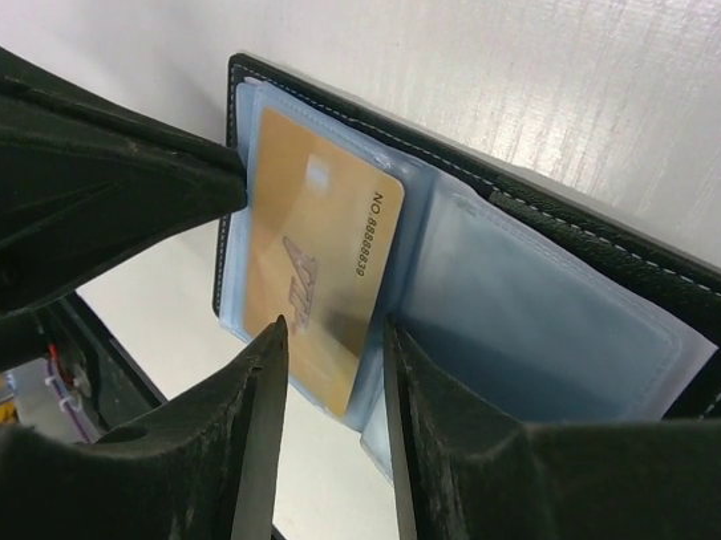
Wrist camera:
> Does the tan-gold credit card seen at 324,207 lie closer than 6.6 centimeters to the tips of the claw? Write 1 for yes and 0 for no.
1
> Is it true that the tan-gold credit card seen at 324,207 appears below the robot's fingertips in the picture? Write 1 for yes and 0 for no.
0.
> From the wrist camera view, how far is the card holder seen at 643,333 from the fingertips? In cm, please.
My estimate: 8.0 centimeters.
